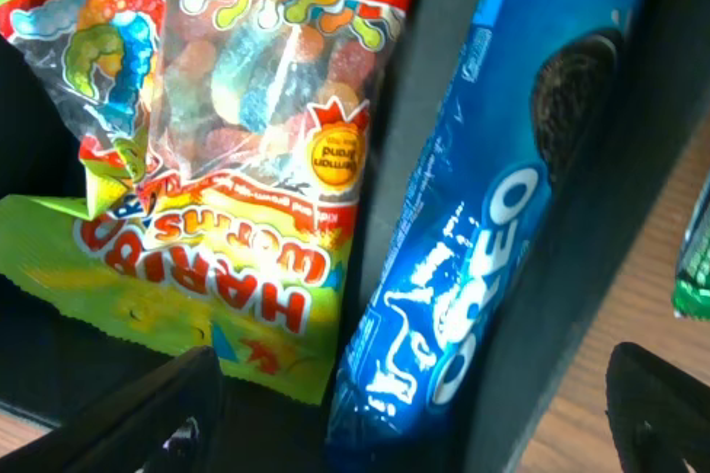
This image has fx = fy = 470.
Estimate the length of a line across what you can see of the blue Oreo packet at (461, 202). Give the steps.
Physical size ≈ 4.1 cm
Edge pixels: (410, 183), (536, 232)
Size in the image = sqrt((536 - 410)^2 + (232 - 183)^2) = 135 px
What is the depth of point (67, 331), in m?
0.164
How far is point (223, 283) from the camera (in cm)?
18.3
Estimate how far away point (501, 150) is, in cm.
12.9
